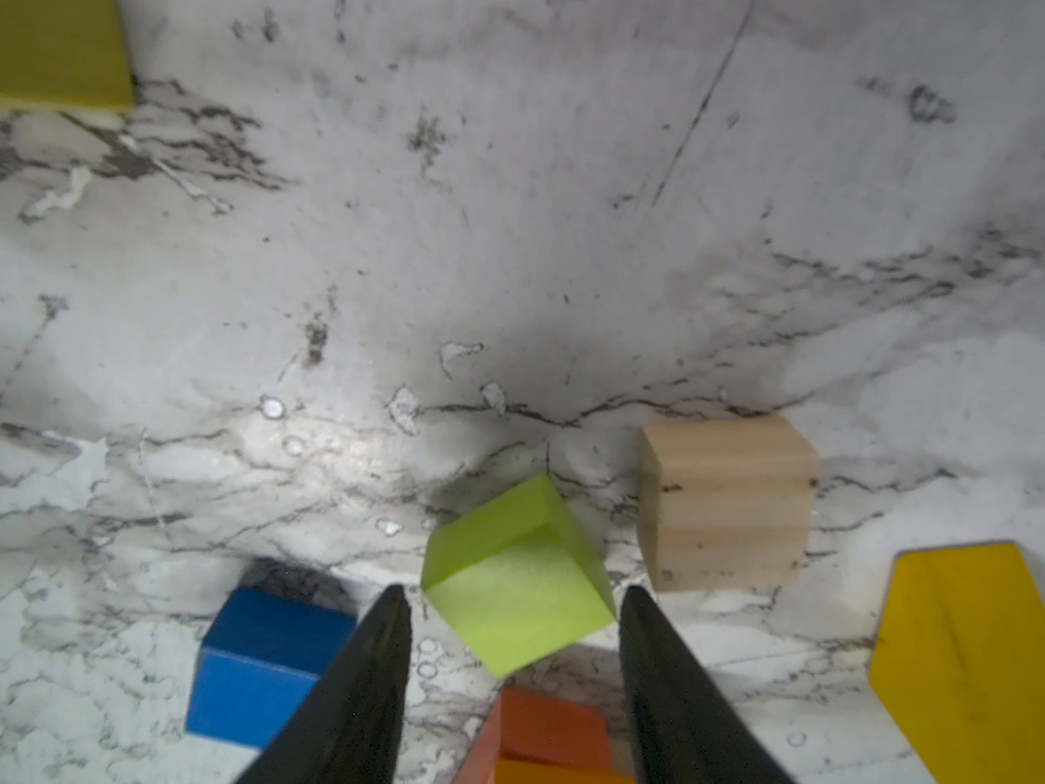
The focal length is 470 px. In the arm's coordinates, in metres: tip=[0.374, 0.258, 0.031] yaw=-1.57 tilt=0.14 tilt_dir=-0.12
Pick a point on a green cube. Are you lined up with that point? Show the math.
Green cube: pixel (519, 582)
Spot straight below the gripper: (512, 613)
Offset right in the image ~ 0.002 m
Offset up in the image ~ 0.007 m
Image right, in the arm's axes = (cos(yaw), sin(yaw)) = (cos(-1.57), sin(-1.57)) = (0.001, -1.000)
Image up, in the arm's axes = (-sin(yaw), cos(yaw)) = (1.000, 0.001)
Move = offset right * image right + offset up * image up = 0.002 * (0.001, -1.000) + 0.007 * (1.000, 0.001) = (0.007, -0.002) m
New position = tip + move = (0.374, 0.258) + (0.007, -0.002) = (0.381, 0.256) m
Length of the move = sqrt(0.007**2 + (-0.002)**2) = 0.007 m
Lined up (within 0.02 m)? 0.007 < 0.02, so yes
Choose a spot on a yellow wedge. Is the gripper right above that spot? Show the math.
Yellow wedge: pixel (981, 663)
Spot straight below the gripper: (512, 613)
Offset right in the image ~ 0.103 m
Offset up in the image ~ -0.016 m
Image right, in the arm's axes = (cos(yaw), sin(yaw)) = (cos(-1.57), sin(-1.57)) = (0.001, -1.000)
Image up, in the arm's axes = (-sin(yaw), cos(yaw)) = (1.000, 0.001)
Move = offset right * image right + offset up * image up = 0.103 * (0.001, -1.000) + (-0.016) * (1.000, 0.001) = (-0.016, -0.103) m
New position = tip + move = (0.374, 0.258) + (-0.016, -0.103) = (0.358, 0.155) m
Length of the move = sqrt((-0.016)**2 + (-0.103)**2) = 0.104 m
Lined up (within 0.02 m)? 0.104 >= 0.02, so no
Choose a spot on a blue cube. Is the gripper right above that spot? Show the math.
Blue cube: pixel (262, 663)
Spot straight below the gripper: (512, 613)
Offset right in the image ~ -0.053 m
Offset up in the image ~ -0.014 m
Image right, in the arm's axes = (cos(yaw), sin(yaw)) = (cos(-1.57), sin(-1.57)) = (0.001, -1.000)
Image up, in the arm's axes = (-sin(yaw), cos(yaw)) = (1.000, 0.001)
Move = offset right * image right + offset up * image up = -0.053 * (0.001, -1.000) + (-0.014) * (1.000, 0.001) = (-0.014, 0.053) m
New position = tip + move = (0.374, 0.258) + (-0.014, 0.053) = (0.360, 0.311) m
Length of the move = sqrt((-0.014)**2 + 0.053**2) = 0.055 m
Lined up (within 0.02 m)? 0.055 >= 0.02, so no
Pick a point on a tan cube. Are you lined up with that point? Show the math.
Tan cube: pixel (727, 503)
Spot straight below the gripper: (512, 613)
Offset right in the image ~ 0.041 m
Offset up in the image ~ 0.023 m
Image right, in the arm's axes = (cos(yaw), sin(yaw)) = (cos(-1.57), sin(-1.57)) = (0.001, -1.000)
Image up, in the arm's axes = (-sin(yaw), cos(yaw)) = (1.000, 0.001)
Move = offset right * image right + offset up * image up = 0.041 * (0.001, -1.000) + 0.023 * (1.000, 0.001) = (0.023, -0.041) m
New position = tip + move = (0.374, 0.258) + (0.023, -0.041) = (0.397, 0.217) m
Length of the move = sqrt(0.023**2 + (-0.041)**2) = 0.047 m
Lined up (within 0.02 m)? 0.047 >= 0.02, so no
